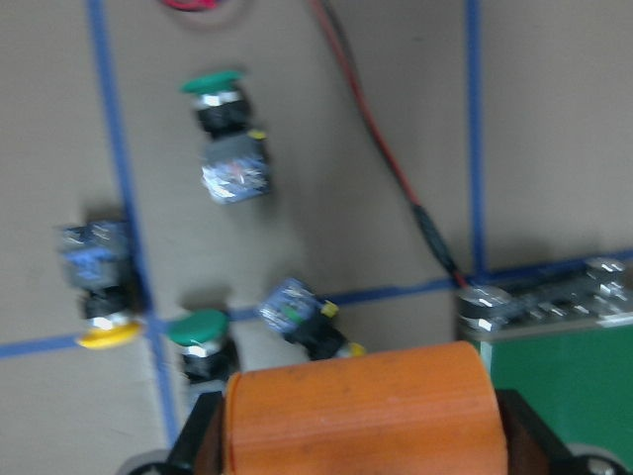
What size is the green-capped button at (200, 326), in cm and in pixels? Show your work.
Actual size ~ 3.8 cm
Edge pixels: (169, 337), (227, 317)
Size in pixels = sqrt((227 - 169)**2 + (337 - 317)**2) = 61 px
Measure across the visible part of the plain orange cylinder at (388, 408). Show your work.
Actual size ~ 7.7 cm
Edge pixels: (226, 408), (497, 408)
Size in pixels = 497 - 226 = 271 px
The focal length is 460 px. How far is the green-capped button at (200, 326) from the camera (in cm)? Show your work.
Distance from the camera = focal length * actual size / size in pixels = 460 * 3.8 / 61 = 28.7 cm
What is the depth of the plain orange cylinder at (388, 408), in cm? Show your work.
Distance from the camera = focal length * actual size / size in pixels = 460 * 7.7 / 271 = 13.1 cm
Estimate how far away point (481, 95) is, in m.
0.319
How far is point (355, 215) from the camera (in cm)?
32.5
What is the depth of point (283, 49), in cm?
29.9
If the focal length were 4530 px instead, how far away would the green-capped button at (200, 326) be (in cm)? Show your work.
Distance from the camera = focal length * actual size / size in pixels = 4530 * 3.8 / 61 = 282.2 cm
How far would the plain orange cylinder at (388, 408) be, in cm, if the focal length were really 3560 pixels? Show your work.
Distance from the camera = focal length * actual size / size in pixels = 3560 * 7.7 / 271 = 101.2 cm
